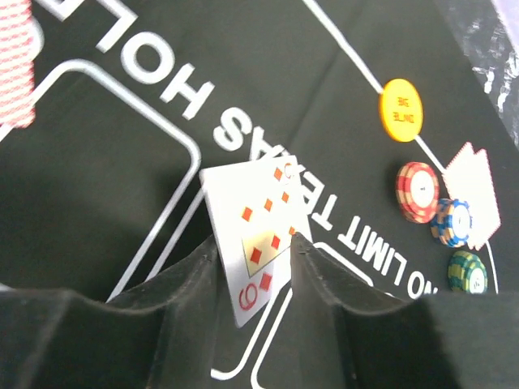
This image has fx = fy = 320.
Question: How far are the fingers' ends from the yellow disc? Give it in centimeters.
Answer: The distance separating the yellow disc from the fingertips is 17.5 centimeters.

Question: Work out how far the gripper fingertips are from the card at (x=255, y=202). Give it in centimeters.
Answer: Measured from the fingertips, the card at (x=255, y=202) is 1.8 centimeters away.

